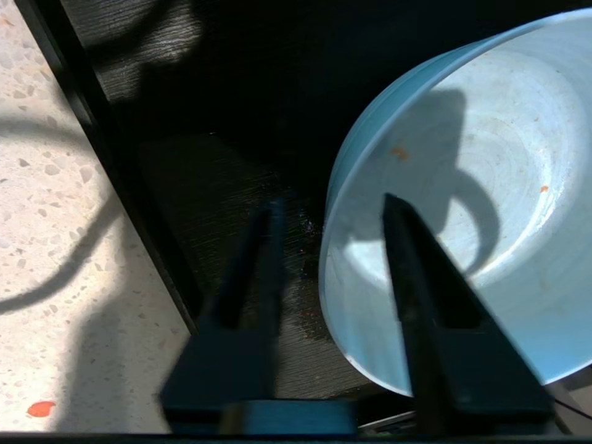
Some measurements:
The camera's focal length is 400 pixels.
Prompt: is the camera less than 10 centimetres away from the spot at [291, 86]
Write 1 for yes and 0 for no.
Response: 0

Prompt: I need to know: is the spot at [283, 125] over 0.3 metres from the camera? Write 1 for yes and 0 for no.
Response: 0

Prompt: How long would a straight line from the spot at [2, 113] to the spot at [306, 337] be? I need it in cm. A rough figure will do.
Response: 18 centimetres.

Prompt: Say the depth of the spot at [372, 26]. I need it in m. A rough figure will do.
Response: 0.16 metres.

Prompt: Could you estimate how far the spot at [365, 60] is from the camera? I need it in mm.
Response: 170 millimetres.

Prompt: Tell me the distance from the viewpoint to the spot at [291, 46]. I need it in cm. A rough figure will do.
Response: 17 centimetres.

